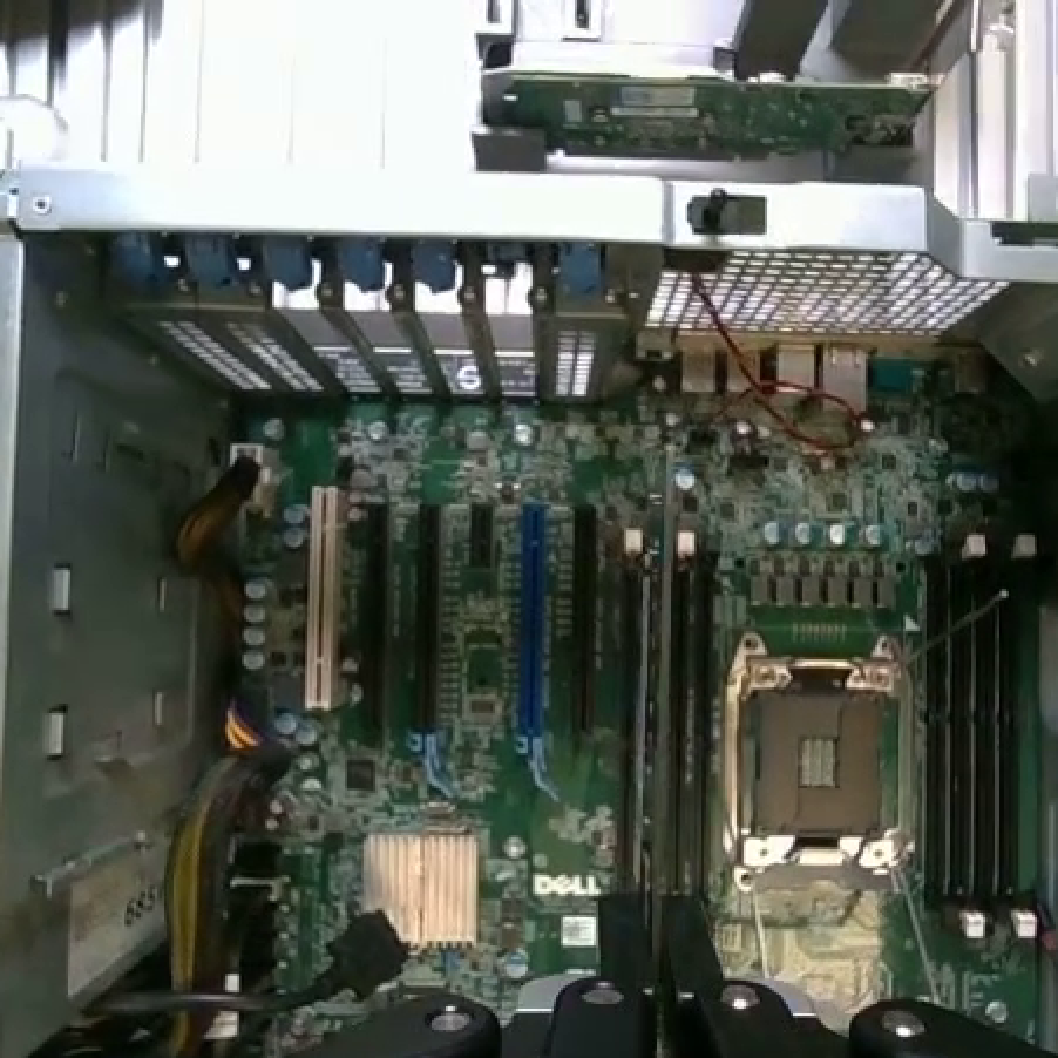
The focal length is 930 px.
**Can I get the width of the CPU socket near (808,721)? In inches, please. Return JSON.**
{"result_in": 3.1}

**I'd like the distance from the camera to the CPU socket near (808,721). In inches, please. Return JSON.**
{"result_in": 14.7}

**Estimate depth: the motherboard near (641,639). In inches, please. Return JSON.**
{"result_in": 14.6}

